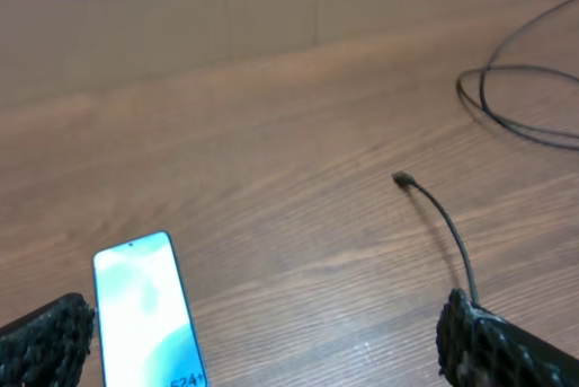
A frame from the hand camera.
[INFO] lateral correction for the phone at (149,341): left
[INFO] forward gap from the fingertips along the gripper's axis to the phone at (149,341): 13.9 cm
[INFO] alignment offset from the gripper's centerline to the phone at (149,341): left: 9.9 cm and down: 17.2 cm
